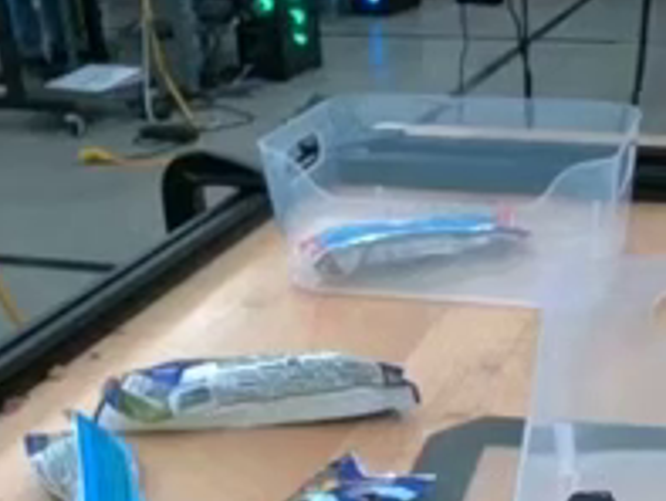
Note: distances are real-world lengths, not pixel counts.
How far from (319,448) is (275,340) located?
4.60 inches

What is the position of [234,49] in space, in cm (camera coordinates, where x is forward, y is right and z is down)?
(480.5, -38.1, -83.3)

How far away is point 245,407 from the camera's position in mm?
472

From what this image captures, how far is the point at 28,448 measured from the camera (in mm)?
451

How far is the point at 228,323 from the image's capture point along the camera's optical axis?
0.591 m

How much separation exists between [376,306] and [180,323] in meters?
0.102

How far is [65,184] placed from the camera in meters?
3.935

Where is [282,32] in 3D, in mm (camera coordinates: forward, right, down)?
(4780, -186, -905)

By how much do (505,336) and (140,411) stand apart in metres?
0.182

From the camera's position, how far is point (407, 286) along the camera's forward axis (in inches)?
23.97

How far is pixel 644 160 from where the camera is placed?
76.9cm

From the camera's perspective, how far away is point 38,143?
4.514m

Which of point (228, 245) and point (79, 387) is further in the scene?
point (228, 245)

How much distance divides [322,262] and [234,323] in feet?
0.223

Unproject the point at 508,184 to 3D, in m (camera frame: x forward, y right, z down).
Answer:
(0.752, 0.122, -0.045)

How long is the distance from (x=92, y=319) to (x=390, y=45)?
464.7 centimetres

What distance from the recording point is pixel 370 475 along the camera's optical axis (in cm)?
40.9

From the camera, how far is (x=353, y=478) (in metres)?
0.404

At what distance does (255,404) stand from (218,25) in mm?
4396
